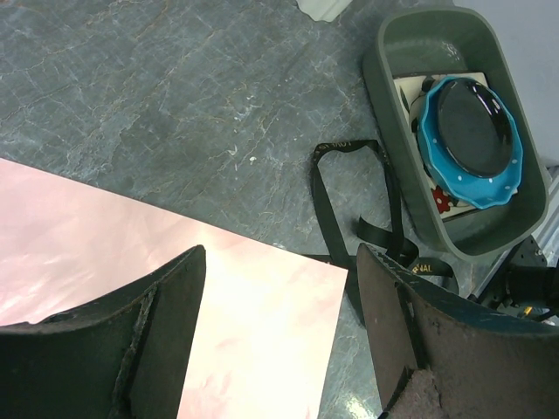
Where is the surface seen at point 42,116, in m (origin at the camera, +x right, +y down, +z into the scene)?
(-0.229, -0.089, 0.320)

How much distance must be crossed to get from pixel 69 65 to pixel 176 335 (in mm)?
340

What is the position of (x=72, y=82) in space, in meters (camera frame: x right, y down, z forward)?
(-0.210, -0.127, 0.334)

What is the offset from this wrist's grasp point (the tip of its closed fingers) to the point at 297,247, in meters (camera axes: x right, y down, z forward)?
(0.017, 0.025, 0.261)

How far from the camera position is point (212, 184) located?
0.379 metres

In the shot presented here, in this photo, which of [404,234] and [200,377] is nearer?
[200,377]

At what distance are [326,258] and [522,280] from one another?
0.325 metres

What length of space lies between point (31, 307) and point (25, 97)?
0.193m

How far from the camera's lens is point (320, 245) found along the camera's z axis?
1.389 feet

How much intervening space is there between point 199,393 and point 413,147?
1.217 feet

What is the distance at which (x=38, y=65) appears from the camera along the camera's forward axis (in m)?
0.324

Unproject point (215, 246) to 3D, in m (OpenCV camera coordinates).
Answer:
(-0.074, 0.039, 0.367)

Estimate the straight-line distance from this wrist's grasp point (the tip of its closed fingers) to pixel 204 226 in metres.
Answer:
0.230

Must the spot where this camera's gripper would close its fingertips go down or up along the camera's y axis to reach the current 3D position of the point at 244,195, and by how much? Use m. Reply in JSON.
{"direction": "up", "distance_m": 0.035}

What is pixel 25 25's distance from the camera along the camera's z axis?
1.064 feet

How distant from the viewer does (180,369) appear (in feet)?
0.374

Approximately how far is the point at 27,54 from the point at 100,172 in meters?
0.128

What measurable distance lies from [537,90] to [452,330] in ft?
2.499

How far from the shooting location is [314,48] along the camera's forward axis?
1.514ft

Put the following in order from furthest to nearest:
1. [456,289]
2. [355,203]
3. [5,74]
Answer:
[456,289], [355,203], [5,74]

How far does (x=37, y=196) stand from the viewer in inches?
12.13

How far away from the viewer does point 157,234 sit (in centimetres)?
34.4

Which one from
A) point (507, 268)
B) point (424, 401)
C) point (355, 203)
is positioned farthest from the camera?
point (507, 268)

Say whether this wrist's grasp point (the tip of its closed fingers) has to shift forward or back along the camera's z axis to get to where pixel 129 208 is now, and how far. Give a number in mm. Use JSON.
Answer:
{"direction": "forward", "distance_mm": 187}

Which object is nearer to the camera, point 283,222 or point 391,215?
point 283,222

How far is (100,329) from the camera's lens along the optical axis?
0.066m

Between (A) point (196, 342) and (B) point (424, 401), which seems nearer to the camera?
(B) point (424, 401)
